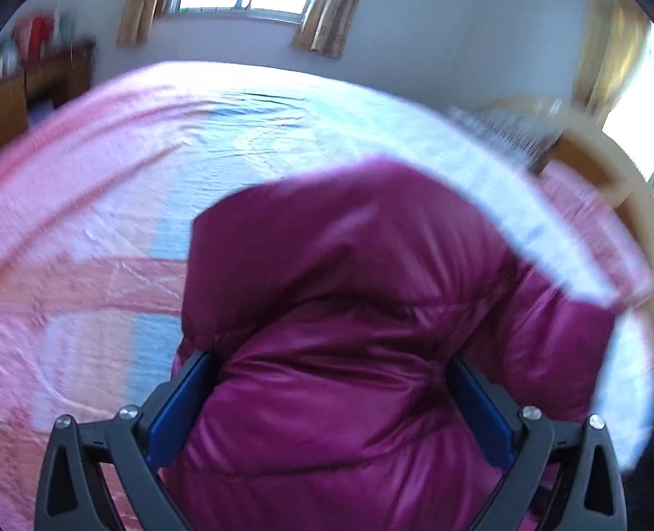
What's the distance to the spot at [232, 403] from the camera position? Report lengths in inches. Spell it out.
Four inches

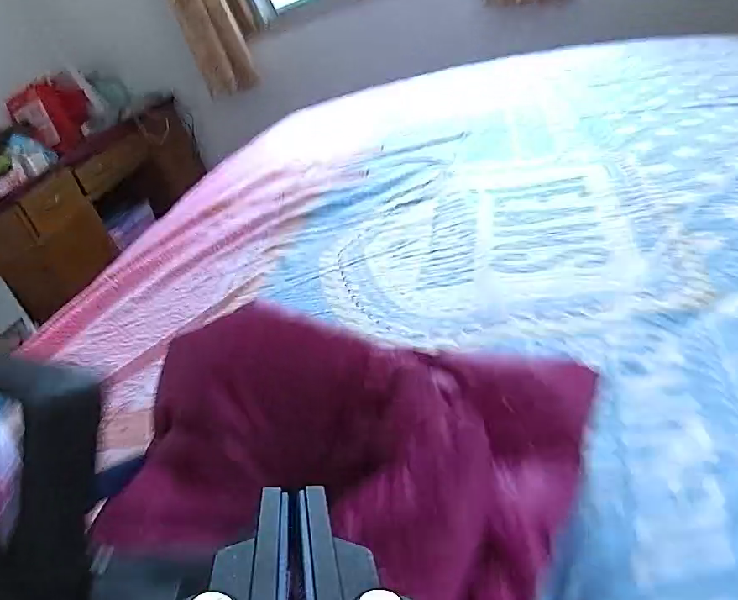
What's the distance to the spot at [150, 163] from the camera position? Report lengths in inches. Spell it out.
Eighty-three inches

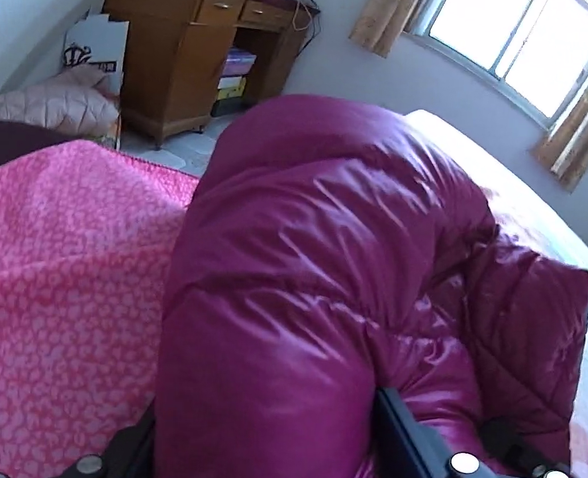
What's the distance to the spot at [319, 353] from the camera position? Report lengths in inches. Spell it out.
Three inches

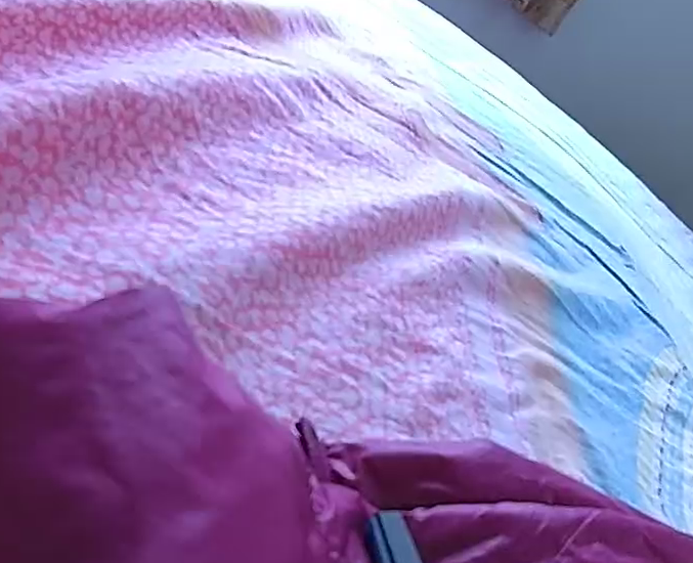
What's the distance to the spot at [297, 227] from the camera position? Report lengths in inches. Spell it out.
Eight inches

